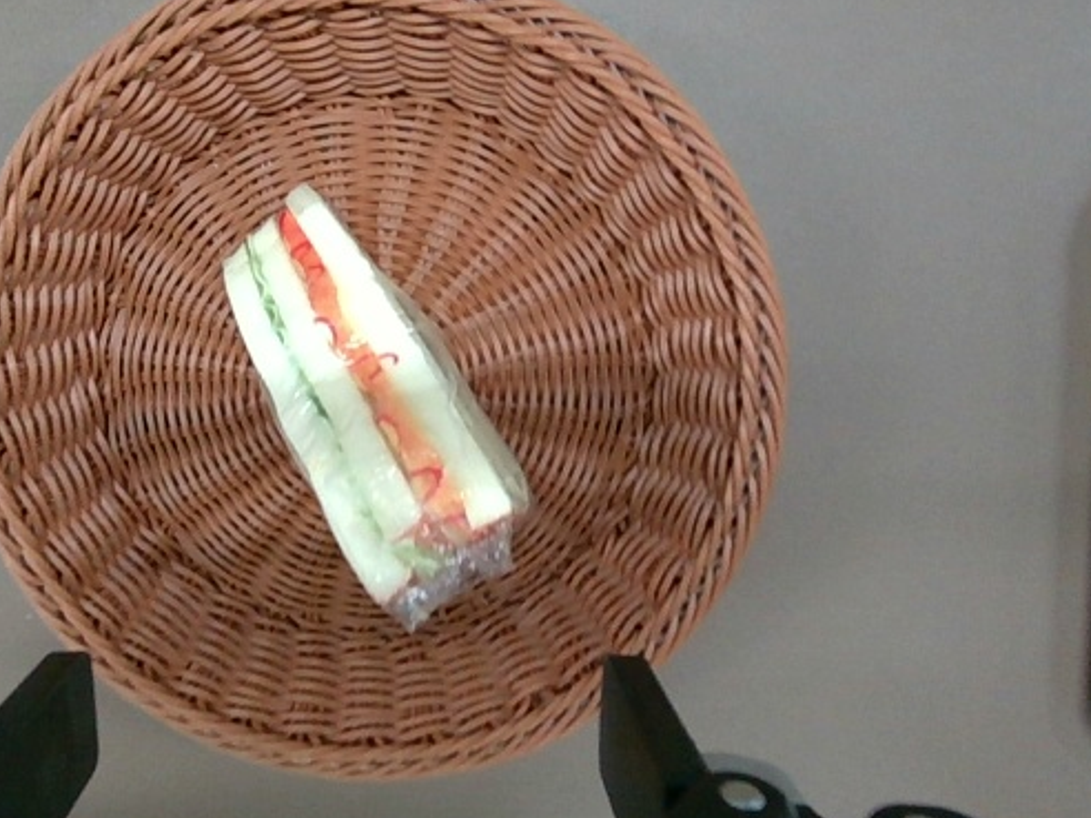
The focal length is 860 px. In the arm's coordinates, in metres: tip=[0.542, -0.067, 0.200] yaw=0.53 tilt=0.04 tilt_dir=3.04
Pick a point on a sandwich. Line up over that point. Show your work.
Sandwich: at (364, 404)
Where the gripper would land: (380, 548)
Error right in the image ≈ -0.007 m
Error up in the image ≈ 0.035 m
Image right, in the arm's axes = (cos(yaw), sin(yaw)) = (cos(0.53), sin(0.53)) = (0.863, 0.506)
Image up, in the arm's axes = (-sin(yaw), cos(yaw)) = (-0.506, 0.863)
Move = error right × image right + error up × image up = -0.007 × (0.863, 0.506) + 0.035 × (-0.506, 0.863) = (-0.024, 0.027) m
New position = tip + move = (0.542, -0.067) + (-0.024, 0.027) = (0.518, -0.040) m
Length of the move = √((-0.024)² + 0.027²) = 0.036 m
Lined up already (within 0.02 m)? 0.036 ≥ 0.02, so no
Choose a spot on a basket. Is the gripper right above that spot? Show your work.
Basket: at (103, 293)
Where the gripper would land: (380, 548)
Error right in the image ≈ -0.116 m
Error up in the image ≈ 0.067 m
Image right, in the arm's axes = (cos(yaw), sin(yaw)) = (cos(0.53), sin(0.53)) = (0.863, 0.506)
Image up, in the arm's axes = (-sin(yaw), cos(yaw)) = (-0.506, 0.863)
Move = error right × image right + error up × image up = -0.116 × (0.863, 0.506) + 0.067 × (-0.506, 0.863) = (-0.134, -0.001) m
New position = tip + move = (0.542, -0.067) + (-0.134, -0.001) = (0.408, -0.068) m
Length of the move = √((-0.134)² + (-0.001)²) = 0.134 m
Lined up (within 0.02 m)? 0.134 ≥ 0.02, so no
